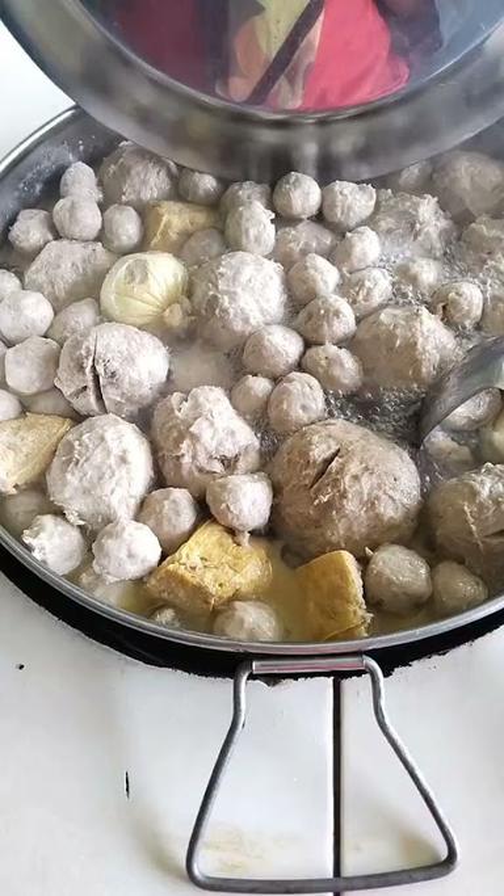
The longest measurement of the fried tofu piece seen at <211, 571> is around 6.6 centimetres.
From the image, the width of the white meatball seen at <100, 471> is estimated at 6.2 centimetres.
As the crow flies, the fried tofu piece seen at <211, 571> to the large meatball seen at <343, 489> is 8.3 centimetres.
